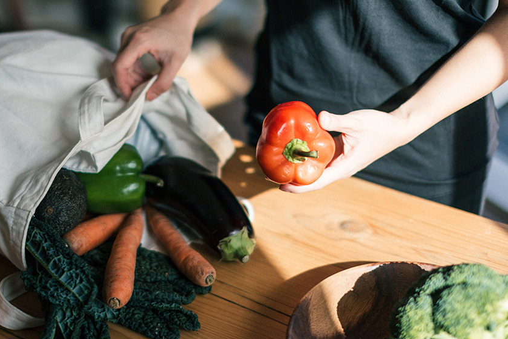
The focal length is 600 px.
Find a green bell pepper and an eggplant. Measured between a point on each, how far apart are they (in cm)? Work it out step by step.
Green bell pepper: pixel (117, 183), depth ≈ 73.0 cm
Eggplant: pixel (201, 206), depth ≈ 72.3 cm
Gap in the image plane ≈ 10.6 cm
Depth gap = 73.0 - 72.3 = 0.7 cm
Total distance = sqrt(gap in the image plane^2 + depth gap^2) = sqrt(10.6^2 + 0.7^2) = 10.6 cm
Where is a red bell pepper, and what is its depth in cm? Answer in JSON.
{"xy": [293, 145], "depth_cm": 63.7}
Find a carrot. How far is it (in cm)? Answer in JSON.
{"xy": [123, 261], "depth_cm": 64.5}
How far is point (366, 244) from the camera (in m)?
0.721
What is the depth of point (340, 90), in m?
0.837
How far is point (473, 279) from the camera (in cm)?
55.0
